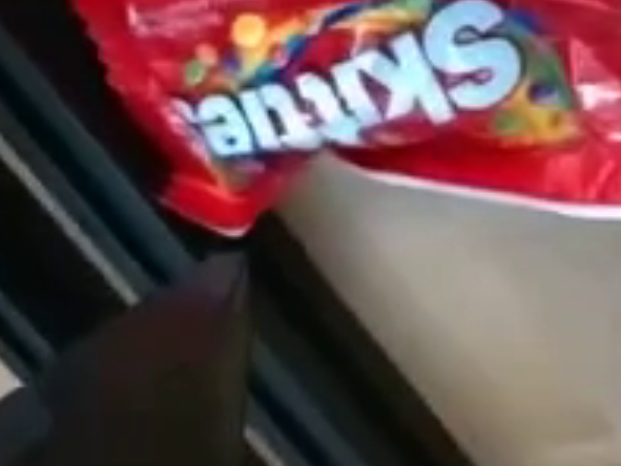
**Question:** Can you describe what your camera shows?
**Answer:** A red Skittles packet appears upside down at the top, above a pale beige surface and dark rail-like strips, with a dark gripper finger at the lower left.

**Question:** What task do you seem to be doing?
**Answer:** Handling a packet of candy

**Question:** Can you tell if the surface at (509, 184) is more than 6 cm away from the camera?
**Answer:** Yes.

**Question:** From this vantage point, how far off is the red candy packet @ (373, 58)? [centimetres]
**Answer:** 12.7 cm.

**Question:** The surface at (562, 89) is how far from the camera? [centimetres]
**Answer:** 12.3 cm.

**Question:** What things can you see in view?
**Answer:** Red Skittles packet, pale beige surface, dark rails, dark gripper finger

